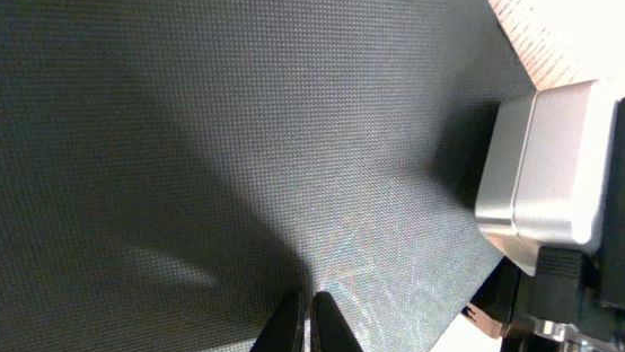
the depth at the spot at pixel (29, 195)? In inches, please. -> It's roughly 2.4 inches from the lens.
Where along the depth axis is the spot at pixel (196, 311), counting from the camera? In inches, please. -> Roughly 3.1 inches from the viewpoint.
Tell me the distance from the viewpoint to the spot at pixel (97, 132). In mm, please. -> I'd estimate 64 millimetres.
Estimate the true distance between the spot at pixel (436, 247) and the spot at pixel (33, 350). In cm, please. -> 10.3 centimetres
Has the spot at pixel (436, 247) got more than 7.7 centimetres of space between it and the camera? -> yes
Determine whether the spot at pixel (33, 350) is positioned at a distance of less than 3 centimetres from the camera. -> no
